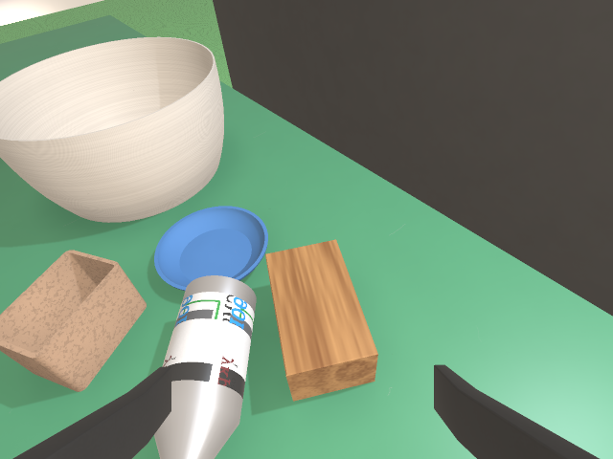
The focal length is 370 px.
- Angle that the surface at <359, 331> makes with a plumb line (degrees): 90°
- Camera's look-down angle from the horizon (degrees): 45°
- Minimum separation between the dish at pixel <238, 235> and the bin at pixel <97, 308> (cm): 2.2 centimetres
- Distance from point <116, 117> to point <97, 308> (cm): 35.9 centimetres
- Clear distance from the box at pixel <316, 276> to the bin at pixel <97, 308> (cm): 11.6 centimetres
